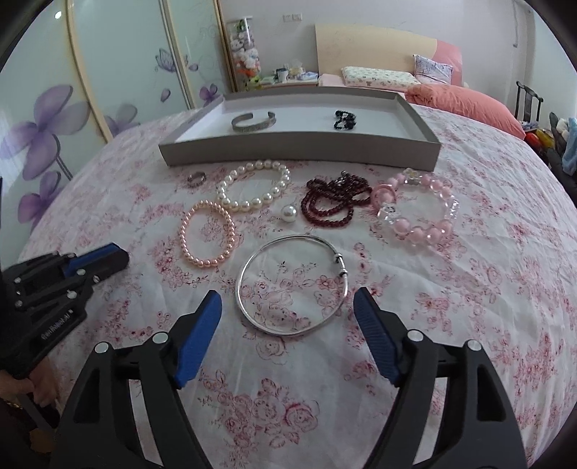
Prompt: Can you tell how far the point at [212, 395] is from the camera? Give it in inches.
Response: 3.7

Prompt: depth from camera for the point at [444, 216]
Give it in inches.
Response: 6.1

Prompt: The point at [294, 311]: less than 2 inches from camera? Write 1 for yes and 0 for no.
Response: 0

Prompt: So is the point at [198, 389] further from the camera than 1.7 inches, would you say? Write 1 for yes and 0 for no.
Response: 1

